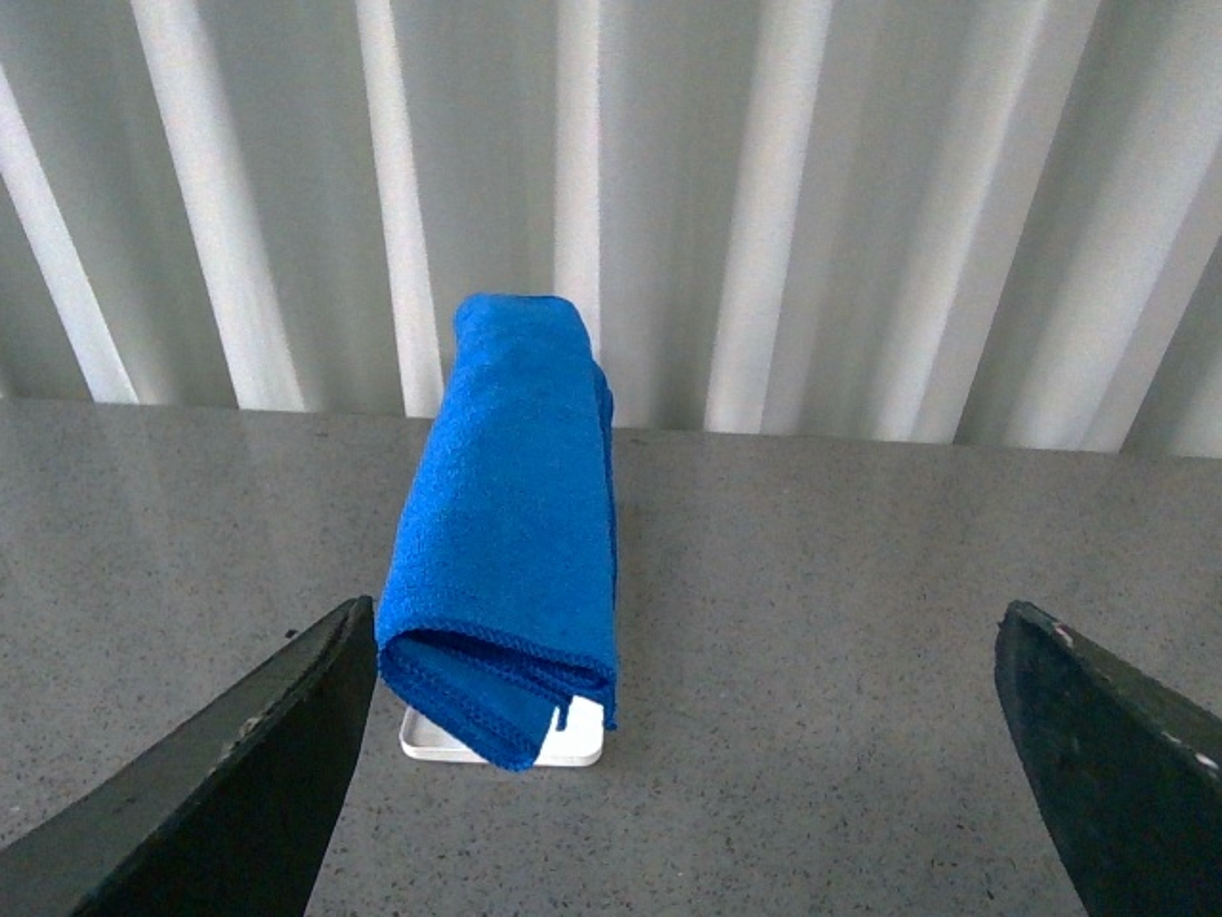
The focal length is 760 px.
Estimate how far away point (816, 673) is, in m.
0.46
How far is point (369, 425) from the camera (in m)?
0.70
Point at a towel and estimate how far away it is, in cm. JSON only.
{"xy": [506, 518], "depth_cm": 32.4}
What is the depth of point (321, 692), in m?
0.08
